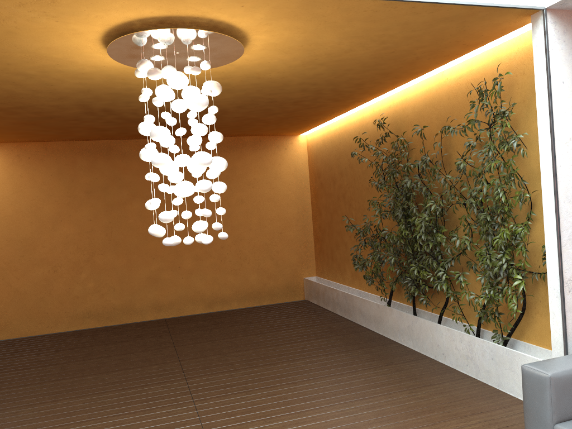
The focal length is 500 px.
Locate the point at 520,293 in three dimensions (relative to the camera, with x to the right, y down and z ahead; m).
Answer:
(2.04, 0.69, 4.30)

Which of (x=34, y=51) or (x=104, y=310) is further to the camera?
(x=104, y=310)

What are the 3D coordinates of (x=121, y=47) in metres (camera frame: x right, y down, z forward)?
(-1.17, -1.18, 3.52)

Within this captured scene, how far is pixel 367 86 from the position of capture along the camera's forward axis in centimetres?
556

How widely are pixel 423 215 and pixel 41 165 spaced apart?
5949mm

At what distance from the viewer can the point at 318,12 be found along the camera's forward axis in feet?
10.8

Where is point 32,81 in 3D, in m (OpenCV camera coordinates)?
(-2.27, -1.19, 4.45)

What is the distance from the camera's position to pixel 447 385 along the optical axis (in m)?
4.46

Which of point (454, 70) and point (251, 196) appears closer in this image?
point (454, 70)

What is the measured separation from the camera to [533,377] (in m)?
2.92

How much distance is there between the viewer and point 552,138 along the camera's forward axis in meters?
3.54

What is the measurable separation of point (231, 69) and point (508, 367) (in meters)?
3.53

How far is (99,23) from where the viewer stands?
127 inches

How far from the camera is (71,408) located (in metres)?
4.56

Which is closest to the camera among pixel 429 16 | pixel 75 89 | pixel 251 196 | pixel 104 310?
pixel 429 16

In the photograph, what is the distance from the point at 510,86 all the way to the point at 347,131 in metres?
3.32

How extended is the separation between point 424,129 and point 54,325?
20.6 feet

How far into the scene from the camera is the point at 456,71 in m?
4.90

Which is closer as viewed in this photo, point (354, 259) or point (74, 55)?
point (74, 55)

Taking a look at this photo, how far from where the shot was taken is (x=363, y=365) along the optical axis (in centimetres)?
515

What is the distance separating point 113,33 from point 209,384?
3.34 meters

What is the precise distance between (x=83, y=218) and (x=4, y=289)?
1.56m

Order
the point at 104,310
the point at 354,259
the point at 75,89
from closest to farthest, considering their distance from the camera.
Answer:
1. the point at 75,89
2. the point at 354,259
3. the point at 104,310
